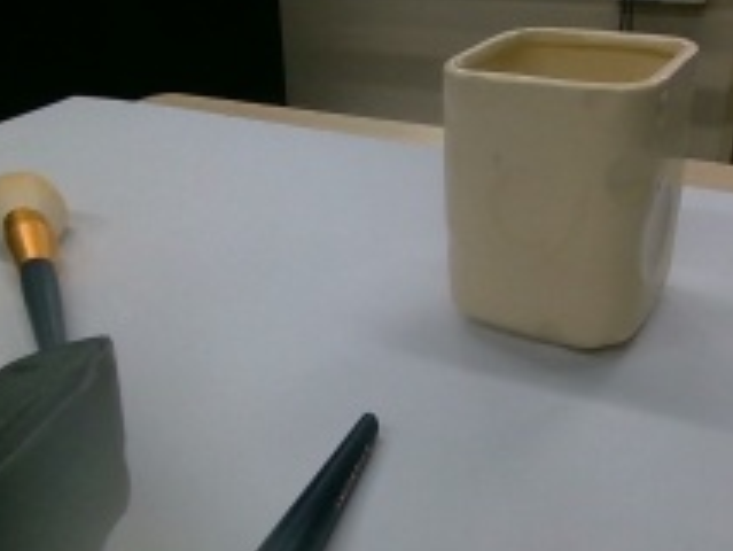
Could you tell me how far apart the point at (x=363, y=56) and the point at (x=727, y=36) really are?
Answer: 2.6 ft
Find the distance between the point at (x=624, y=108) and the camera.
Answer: 0.8 ft
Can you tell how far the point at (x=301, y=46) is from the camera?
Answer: 6.0 ft
